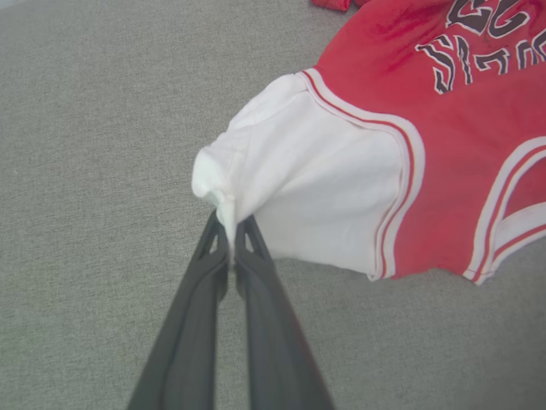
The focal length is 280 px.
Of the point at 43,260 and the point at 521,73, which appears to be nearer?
the point at 43,260

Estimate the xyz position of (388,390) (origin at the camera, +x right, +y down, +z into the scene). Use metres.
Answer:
(0.071, 0.114, 0.179)

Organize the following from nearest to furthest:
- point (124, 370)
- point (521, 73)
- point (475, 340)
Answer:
point (124, 370)
point (475, 340)
point (521, 73)

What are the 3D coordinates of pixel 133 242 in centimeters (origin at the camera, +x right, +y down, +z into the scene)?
(-9.8, 2.6, 18.7)

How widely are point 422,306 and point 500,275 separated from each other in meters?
0.059

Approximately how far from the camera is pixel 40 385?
0.532 ft

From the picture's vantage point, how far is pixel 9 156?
0.203m

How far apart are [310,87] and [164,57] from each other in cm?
14.7

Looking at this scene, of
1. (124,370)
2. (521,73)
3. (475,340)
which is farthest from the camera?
(521,73)

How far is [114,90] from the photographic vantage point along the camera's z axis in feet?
0.738

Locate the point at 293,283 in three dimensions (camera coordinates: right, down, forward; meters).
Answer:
(0.013, 0.051, 0.187)

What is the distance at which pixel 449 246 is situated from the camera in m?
0.190

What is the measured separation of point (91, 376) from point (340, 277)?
17.4cm

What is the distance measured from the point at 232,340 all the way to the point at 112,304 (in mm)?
83

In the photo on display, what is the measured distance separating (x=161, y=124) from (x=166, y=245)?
9.8 centimetres

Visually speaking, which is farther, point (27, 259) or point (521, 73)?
point (521, 73)

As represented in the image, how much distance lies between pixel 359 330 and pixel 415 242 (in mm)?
66

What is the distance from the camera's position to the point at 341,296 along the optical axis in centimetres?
18.8

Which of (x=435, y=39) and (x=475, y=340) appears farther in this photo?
(x=435, y=39)

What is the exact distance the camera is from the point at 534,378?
7.29 inches

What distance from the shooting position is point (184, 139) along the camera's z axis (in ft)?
0.690

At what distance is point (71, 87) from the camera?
22.6 centimetres

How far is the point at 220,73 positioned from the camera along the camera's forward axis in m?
0.232
